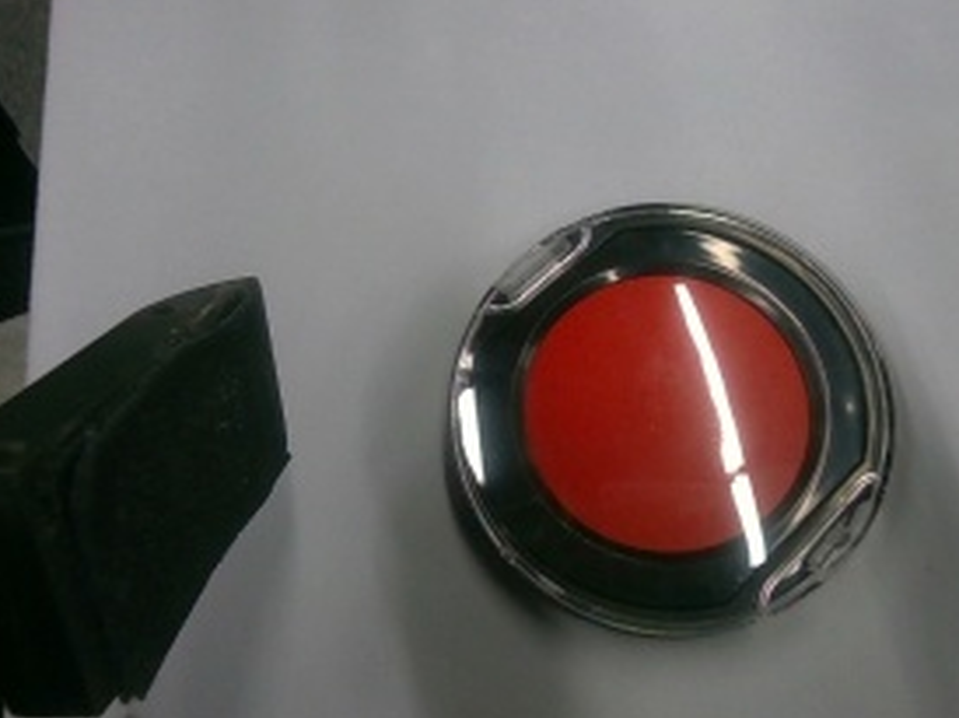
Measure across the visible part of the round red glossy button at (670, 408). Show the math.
True size ≈ 4.0 cm
Opposite edges: (567, 512), (763, 316)
Apparent size = √((763 − 567)² + (512 − 316)²) = 277 px
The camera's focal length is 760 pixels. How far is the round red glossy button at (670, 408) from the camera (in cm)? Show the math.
Depth = focal length × true size ÷ apparent size = 760 × 4.0 ÷ 277 = 11.0 cm
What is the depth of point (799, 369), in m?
0.110
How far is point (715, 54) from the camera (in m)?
0.141
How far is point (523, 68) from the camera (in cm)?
13.9
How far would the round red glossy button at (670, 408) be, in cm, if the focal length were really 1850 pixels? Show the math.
Depth = focal length × true size ÷ apparent size = 1850 × 4.0 ÷ 277 = 26.7 cm
